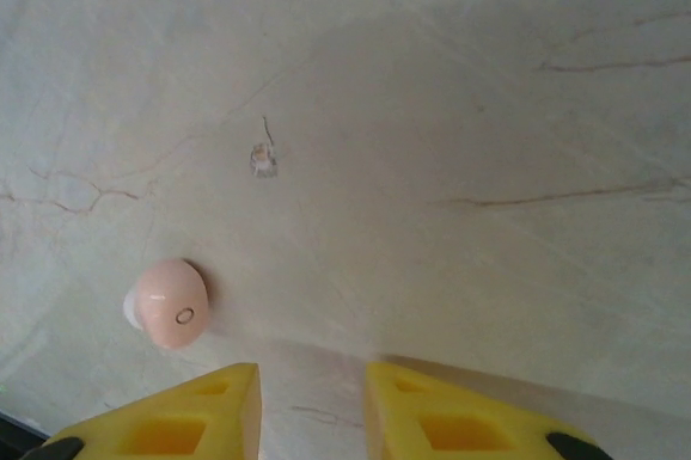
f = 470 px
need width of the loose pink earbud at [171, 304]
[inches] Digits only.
0.7
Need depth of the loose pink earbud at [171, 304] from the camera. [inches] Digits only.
4.0
